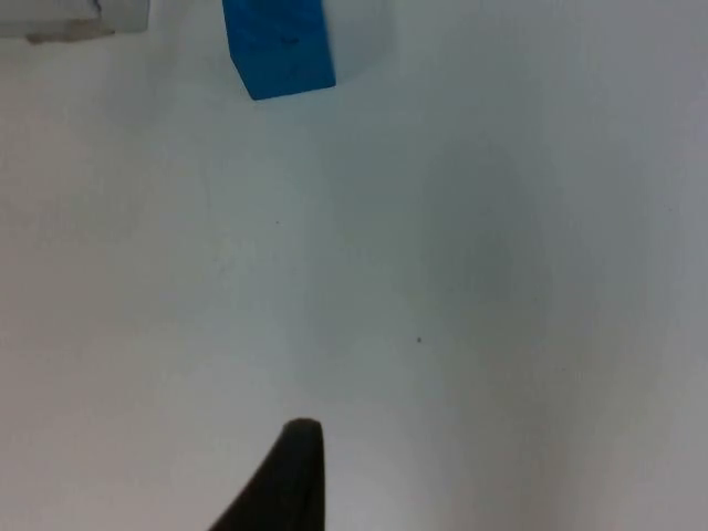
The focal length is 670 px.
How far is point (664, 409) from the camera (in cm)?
33.7
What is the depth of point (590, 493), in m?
0.332
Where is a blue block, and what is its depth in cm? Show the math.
Location: (279, 44)
Edges: (230, 52), (327, 35)
Size in the image = √((327 − 230)² + (52 − 35)²) = 98 px
Actual size ≈ 5.0 cm
Depth = focal length × actual size ÷ size in the image = 670 × 5.0 ÷ 98 = 34.2 cm
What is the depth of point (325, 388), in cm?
35.1
